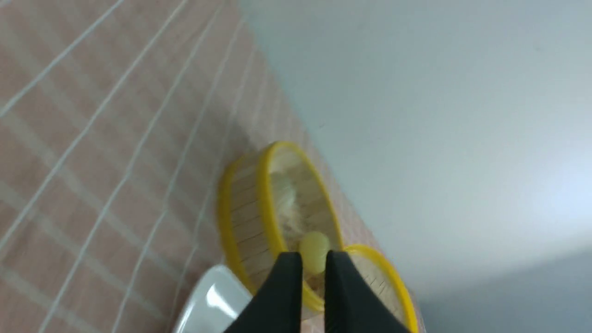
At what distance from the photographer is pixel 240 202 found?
465mm

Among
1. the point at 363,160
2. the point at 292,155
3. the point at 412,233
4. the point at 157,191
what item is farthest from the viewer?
the point at 412,233

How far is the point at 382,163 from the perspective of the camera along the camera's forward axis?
927 millimetres

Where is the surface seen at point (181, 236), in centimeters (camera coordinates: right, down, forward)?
(-11.3, 6.2, 40.5)

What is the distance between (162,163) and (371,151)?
57.7 cm

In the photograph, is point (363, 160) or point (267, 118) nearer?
point (267, 118)

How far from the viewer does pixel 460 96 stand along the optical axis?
801mm

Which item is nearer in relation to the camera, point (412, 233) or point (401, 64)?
point (401, 64)

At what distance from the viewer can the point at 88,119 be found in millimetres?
346

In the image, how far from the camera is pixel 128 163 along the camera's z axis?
1.221ft

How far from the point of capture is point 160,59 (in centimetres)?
47.3

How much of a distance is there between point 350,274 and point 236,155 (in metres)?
0.481

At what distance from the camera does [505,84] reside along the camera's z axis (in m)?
0.776

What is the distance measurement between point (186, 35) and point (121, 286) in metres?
0.349

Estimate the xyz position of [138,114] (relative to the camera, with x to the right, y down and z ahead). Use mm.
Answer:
(-155, -56, 406)

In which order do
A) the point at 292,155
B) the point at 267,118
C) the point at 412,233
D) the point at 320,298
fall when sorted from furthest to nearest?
the point at 412,233, the point at 267,118, the point at 292,155, the point at 320,298

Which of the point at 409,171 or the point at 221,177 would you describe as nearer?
the point at 221,177

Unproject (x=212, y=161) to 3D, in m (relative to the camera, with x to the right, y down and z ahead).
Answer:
(-0.104, -0.012, 0.503)

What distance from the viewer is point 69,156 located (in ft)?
1.039

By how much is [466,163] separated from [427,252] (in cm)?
31.6

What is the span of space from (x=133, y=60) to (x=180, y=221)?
0.558 feet

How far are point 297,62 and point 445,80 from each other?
27.8 centimetres

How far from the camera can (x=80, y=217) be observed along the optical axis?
0.308 m
